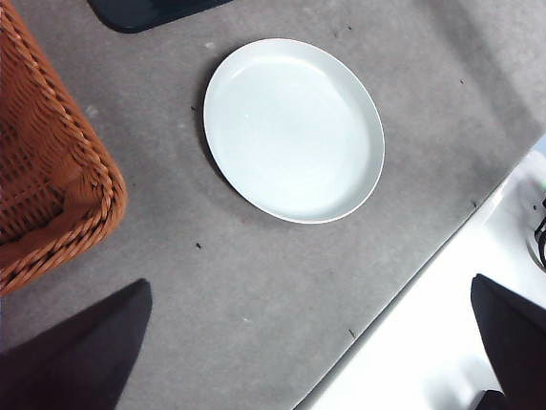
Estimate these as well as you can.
object width the white plate at (293, 130): 19 cm.
distance from camera to the grey table at (449, 117): 53 cm.
distance between the grey table at (449, 117) and the woven basket at (43, 193): 43 cm.
the woven basket at (43, 193) vs the white plate at (293, 130) farther: The white plate.
